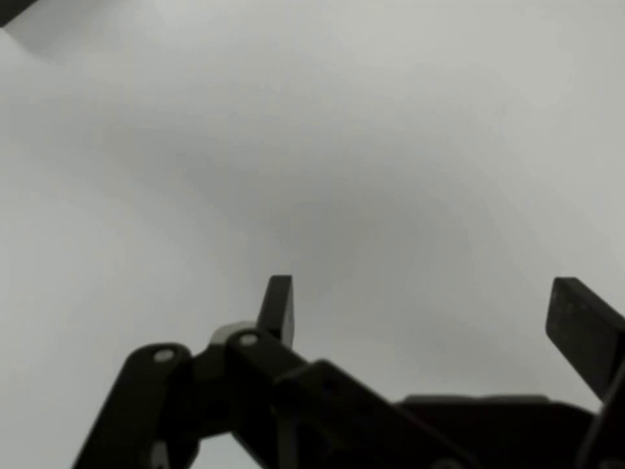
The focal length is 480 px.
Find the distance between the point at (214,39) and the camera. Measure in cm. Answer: 29.6
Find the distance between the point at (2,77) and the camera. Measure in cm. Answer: 31.5
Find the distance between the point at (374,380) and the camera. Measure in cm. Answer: 34.1
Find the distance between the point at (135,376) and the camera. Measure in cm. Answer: 10.2
